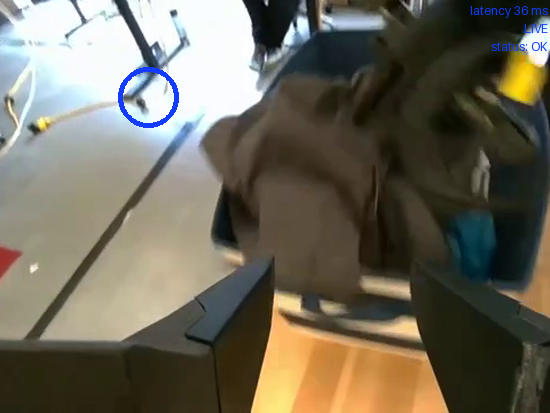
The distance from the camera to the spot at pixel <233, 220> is 0.353 m.
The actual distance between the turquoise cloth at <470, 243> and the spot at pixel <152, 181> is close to 1.983 m.
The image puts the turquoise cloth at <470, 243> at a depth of 0.350 m.
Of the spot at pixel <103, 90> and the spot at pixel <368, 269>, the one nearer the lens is the spot at pixel <368, 269>.
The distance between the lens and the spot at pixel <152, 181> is 2.124 m.
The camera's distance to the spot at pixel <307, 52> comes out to 0.551 m.
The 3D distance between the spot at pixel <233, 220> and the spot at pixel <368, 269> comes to 0.132 m.
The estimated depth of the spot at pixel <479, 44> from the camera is 0.242 m.
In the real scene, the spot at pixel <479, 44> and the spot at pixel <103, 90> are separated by 3.132 m, point to point.
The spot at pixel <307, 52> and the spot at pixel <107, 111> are 2.526 m apart.
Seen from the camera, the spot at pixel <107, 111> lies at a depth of 2.711 m.
